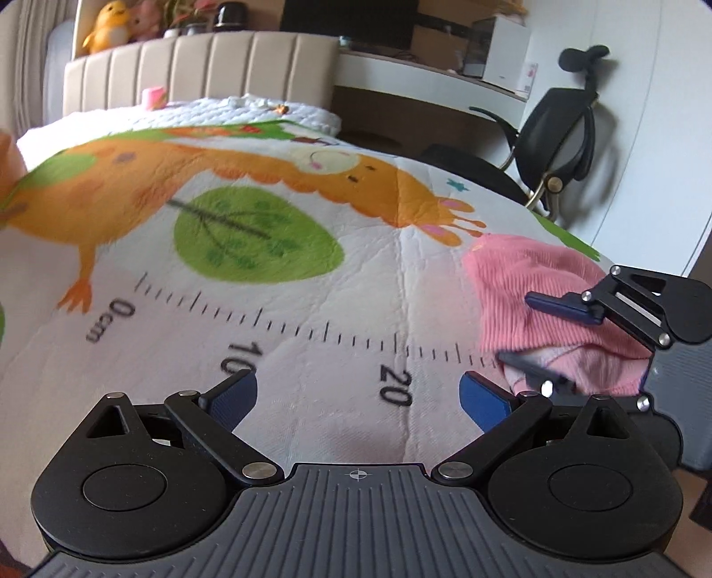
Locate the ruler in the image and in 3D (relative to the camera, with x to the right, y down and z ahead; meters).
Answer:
[266,320], at (-0.064, 0.019, 0.230)

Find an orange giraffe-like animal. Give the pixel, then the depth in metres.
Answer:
[224, 172], 0.339 metres

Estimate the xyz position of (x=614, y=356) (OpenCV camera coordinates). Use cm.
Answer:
(17.6, 4.3, 17.6)

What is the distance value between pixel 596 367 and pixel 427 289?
164 millimetres

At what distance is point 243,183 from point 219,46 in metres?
1.249

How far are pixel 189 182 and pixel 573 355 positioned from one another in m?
0.375

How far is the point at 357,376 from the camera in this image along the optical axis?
207 millimetres

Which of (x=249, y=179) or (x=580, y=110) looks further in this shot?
(x=580, y=110)

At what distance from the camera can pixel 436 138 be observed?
1770mm

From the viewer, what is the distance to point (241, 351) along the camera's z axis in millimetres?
204

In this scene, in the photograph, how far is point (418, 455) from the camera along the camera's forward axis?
169 millimetres

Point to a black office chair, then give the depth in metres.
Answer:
(565, 133), 0.806 metres

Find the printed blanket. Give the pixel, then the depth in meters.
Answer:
(311, 311), 0.248 meters

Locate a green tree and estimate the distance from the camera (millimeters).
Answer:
[258, 240], 293 millimeters

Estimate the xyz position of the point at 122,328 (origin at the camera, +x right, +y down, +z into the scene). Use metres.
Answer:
(-0.159, 0.024, 0.186)

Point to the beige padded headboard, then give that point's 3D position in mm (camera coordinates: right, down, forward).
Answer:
[200, 66], at (-673, -973, 1077)

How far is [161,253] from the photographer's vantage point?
0.243 m

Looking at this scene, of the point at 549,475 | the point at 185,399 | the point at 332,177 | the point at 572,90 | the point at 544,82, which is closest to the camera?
the point at 549,475

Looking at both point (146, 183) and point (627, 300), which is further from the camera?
point (146, 183)

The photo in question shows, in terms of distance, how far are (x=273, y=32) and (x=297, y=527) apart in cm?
155.1

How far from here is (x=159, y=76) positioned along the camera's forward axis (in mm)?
1063

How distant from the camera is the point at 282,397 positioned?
184mm

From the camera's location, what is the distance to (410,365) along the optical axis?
22.3cm
